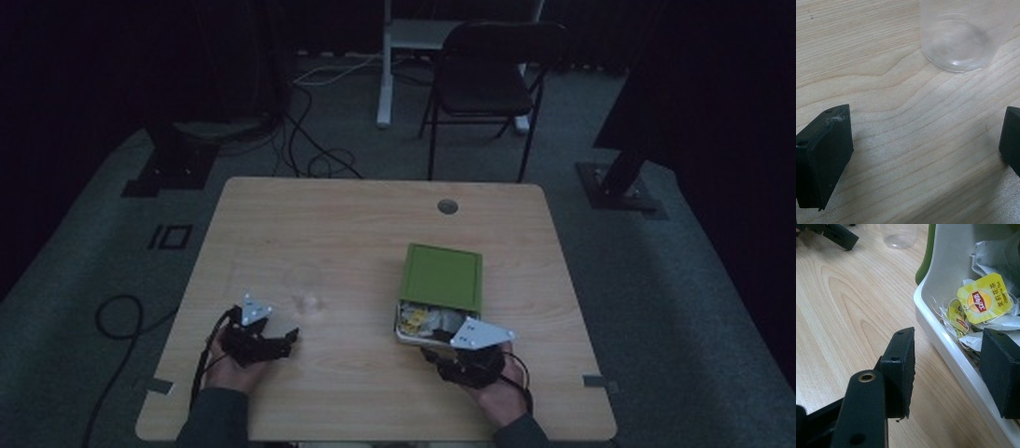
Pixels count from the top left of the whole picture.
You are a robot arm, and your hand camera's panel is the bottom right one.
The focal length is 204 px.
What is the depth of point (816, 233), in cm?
31.9
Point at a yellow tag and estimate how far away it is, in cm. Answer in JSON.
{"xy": [984, 298], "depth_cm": 13.5}
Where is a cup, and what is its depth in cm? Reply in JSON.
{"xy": [899, 235], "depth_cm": 27.8}
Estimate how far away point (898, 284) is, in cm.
24.5
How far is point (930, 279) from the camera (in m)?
0.14
